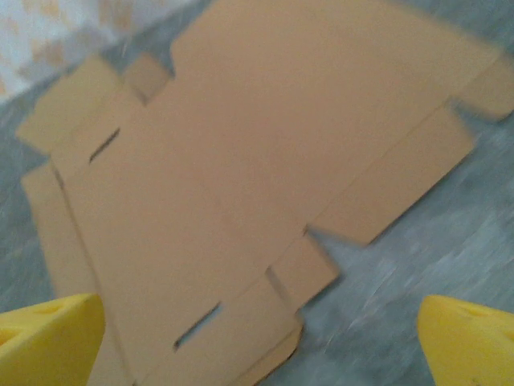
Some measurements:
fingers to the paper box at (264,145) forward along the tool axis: 23.7cm
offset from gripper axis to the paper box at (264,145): right 0.4cm; down 2.5cm
